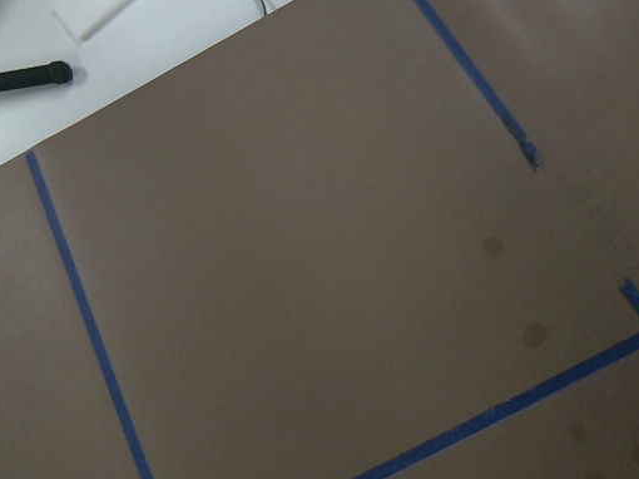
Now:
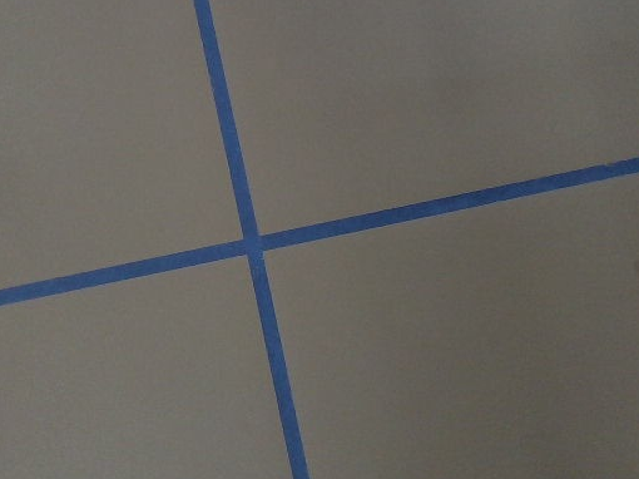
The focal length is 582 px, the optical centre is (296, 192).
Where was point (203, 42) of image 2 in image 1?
[119, 406]
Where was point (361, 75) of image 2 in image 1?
[237, 402]
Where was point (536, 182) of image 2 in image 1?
[397, 460]
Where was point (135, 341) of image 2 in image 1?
out of view
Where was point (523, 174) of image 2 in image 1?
[384, 456]
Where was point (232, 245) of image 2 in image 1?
out of view
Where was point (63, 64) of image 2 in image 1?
[26, 450]
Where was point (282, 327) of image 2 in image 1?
out of view
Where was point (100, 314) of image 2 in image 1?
out of view
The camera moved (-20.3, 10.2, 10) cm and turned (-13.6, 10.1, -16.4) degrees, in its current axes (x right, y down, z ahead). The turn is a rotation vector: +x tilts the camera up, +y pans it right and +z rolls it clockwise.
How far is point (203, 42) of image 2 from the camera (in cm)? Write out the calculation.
In image 1: (119, 406)
Lens distortion: small
Without the rotation = (119, 406) rotated by (13.6, -10.1, 16.4) degrees = (-25, 197)
Shift in x = -25 - 203 = -228 px
Pixels from centre = -25 - 296 = -321 px
Depth = (focal length × move right - pixels from centre × move ahead) / shift = (582 × (-20.3) - (-321) × 10) / (-228) = (-11814.6 - (-3210)) / (-228) = -8604.6 / (-228) = 37.7 cm
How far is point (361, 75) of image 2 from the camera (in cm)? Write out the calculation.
In image 1: (237, 402)
Lens distortion: small
Without the rotation = (237, 402) rotated by (13.6, -10.1, 16.4) degrees = (99, 223)
Shift in x = 99 - 361 = -262 px
Pixels from centre = 99 - 296 = -197 px
Depth = (focal length × move right - pixels from centre × move ahead) / shift = (582 × (-20.3) - (-197) × 10) / (-262) = (-11814.6 - (-1970)) / (-262) = -9844.6 / (-262) = 37.6 cm
